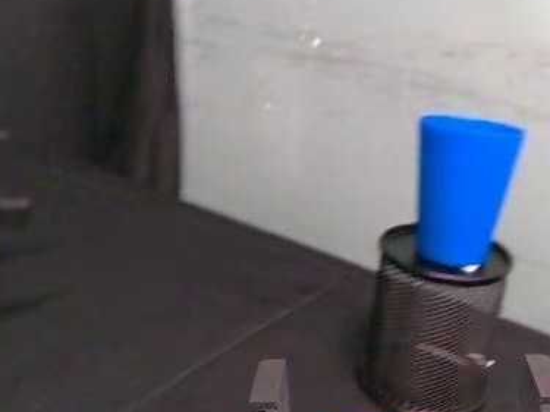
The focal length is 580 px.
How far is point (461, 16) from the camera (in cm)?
74.4
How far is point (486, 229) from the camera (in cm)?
34.1
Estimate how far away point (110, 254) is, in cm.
52.2
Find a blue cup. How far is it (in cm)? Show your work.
Position in the image: (467, 153)
Endpoints: (420, 187), (503, 198)
Size in pixels = √((503 - 420)² + (198 - 187)²) = 84 px
Physical size ≈ 4.8 cm
Depth = focal length × physical size / size in pixels = 580 × 4.8 / 84 = 33.1 cm
